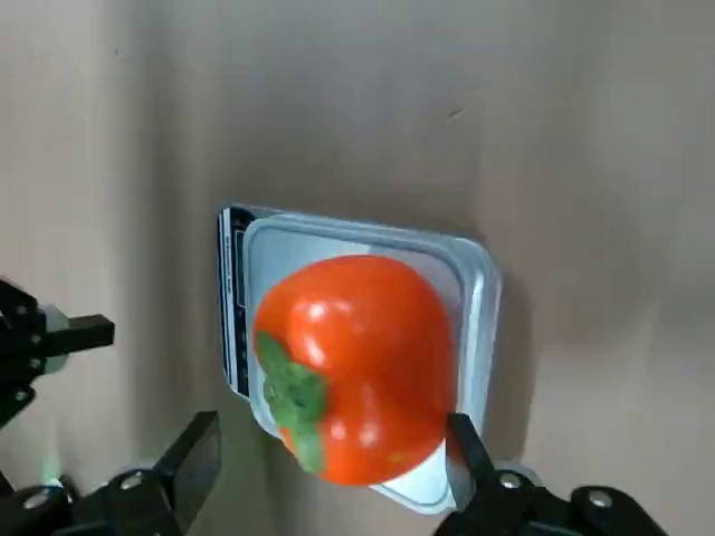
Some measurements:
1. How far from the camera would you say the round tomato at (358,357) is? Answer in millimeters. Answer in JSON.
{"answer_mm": 152}
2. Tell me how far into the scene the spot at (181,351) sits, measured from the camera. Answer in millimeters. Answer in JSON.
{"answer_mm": 397}
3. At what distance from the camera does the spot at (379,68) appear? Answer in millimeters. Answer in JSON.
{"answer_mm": 223}
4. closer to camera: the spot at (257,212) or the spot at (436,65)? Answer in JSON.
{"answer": "spot at (436,65)"}
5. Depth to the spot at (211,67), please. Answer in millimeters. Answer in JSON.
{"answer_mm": 296}
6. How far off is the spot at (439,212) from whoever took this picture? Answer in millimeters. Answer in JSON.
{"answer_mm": 220}
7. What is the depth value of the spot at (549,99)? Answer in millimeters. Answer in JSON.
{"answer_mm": 180}
